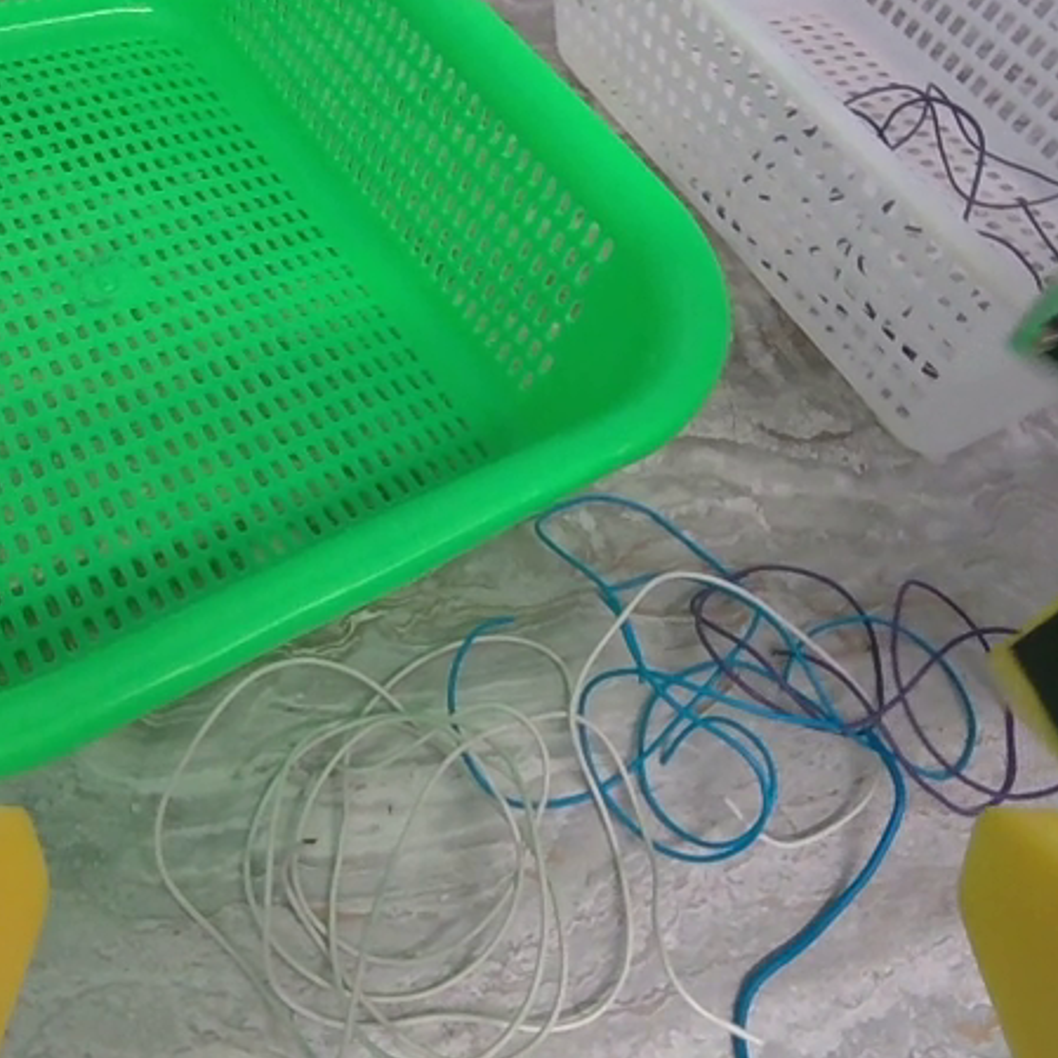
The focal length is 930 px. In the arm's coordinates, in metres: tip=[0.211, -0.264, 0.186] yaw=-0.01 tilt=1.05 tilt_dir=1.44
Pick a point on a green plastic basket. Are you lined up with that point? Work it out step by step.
Green plastic basket: pixel (180, 293)
Spot straight below the gripper: (372, 1021)
Offset right in the picture ~ -0.087 m
Offset up in the picture ~ 0.231 m
Picture right, in the arm's axes = (cos(yaw), sin(yaw)) = (cos(-0.01), sin(-0.01)) = (1.000, -0.010)
Picture up, in the arm's axes = (-sin(yaw), cos(yaw)) = (0.010, 1.000)
Move = offset right * picture right + offset up * picture up = -0.087 * (1.000, -0.010) + 0.231 * (0.010, 1.000) = (-0.085, 0.232) m
Target = tip + move = (0.211, -0.264) + (-0.085, 0.232) = (0.126, -0.032) m
Length of the move = sqrt((-0.085)**2 + 0.232**2) = 0.247 m
Lined up (within 0.02 m)? 0.247 >= 0.02, so no
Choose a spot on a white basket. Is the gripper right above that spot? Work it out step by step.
White basket: pixel (729, 53)
Spot straight below the gripper: (372, 1021)
Offset right in the picture ~ 0.096 m
Offset up in the picture ~ 0.291 m
Picture right, in the arm's axes = (cos(yaw), sin(yaw)) = (cos(-0.01), sin(-0.01)) = (1.000, -0.010)
Picture up, in the arm's axes = (-sin(yaw), cos(yaw)) = (0.010, 1.000)
Move = offset right * picture right + offset up * picture up = 0.096 * (1.000, -0.010) + 0.291 * (0.010, 1.000) = (0.099, 0.290) m
Target = tip + move = (0.211, -0.264) + (0.099, 0.290) = (0.310, 0.026) m
Length of the move = sqrt(0.099**2 + 0.290**2) = 0.306 m
Lined up (within 0.02 m)? 0.306 >= 0.02, so no
